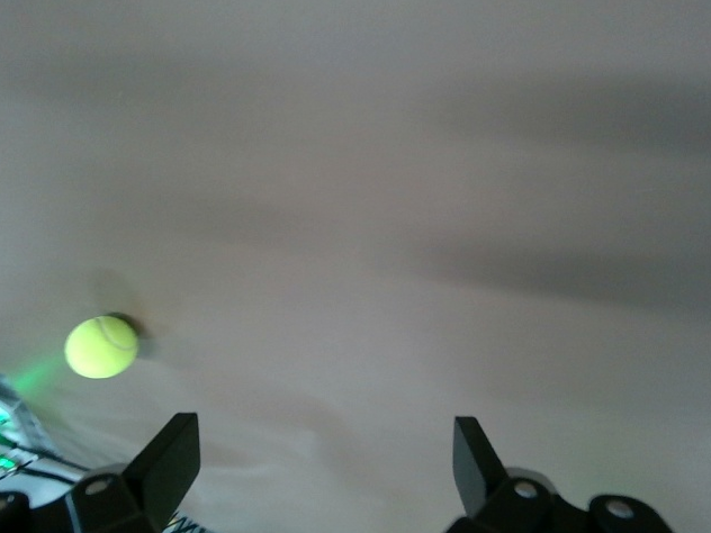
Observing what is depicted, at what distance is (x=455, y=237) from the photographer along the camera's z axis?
31.2 centimetres

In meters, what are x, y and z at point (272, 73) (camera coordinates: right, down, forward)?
(-0.055, -0.128, 0.289)

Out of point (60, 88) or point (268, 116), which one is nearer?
point (268, 116)

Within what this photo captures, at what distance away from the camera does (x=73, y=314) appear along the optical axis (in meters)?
0.53

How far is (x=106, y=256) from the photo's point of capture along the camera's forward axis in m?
0.46

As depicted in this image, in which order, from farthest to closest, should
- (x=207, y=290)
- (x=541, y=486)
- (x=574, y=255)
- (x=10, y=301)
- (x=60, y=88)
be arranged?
(x=10, y=301) > (x=207, y=290) > (x=60, y=88) > (x=574, y=255) > (x=541, y=486)

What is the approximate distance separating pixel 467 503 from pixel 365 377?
302 mm

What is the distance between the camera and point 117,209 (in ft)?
1.35

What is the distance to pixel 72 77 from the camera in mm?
344

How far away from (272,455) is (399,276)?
14.25 inches

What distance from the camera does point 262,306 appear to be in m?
0.42

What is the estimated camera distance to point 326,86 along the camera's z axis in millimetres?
280

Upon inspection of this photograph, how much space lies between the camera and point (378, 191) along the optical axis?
0.31m

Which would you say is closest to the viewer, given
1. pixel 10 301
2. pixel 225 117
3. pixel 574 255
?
pixel 574 255

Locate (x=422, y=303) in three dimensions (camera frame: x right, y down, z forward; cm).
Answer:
(5.4, 3.0, 35.3)

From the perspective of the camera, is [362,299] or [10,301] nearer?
[362,299]

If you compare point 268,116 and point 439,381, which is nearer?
point 268,116

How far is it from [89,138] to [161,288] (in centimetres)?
15.7

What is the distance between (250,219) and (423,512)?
422mm

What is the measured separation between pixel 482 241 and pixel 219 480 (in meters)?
0.56

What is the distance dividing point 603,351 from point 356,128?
0.26 m

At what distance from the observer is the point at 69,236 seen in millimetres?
455

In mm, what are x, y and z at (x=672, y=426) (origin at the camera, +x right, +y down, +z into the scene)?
(263, 133, 355)
